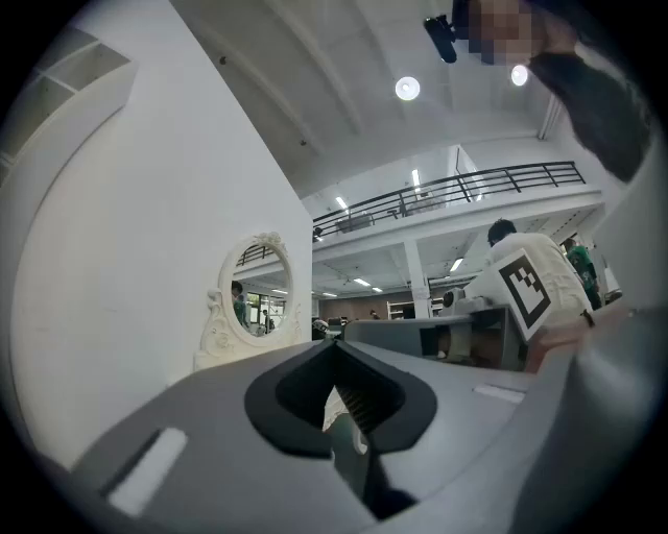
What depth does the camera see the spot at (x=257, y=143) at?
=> Roughly 41.4 in from the viewpoint.
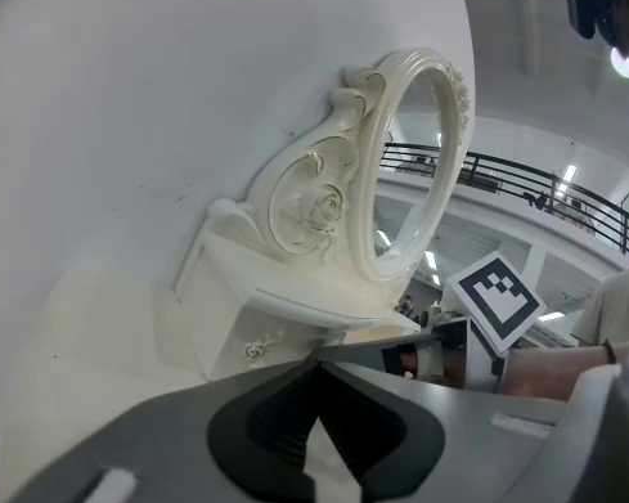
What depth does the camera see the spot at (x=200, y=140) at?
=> Roughly 7.1 in from the viewpoint.
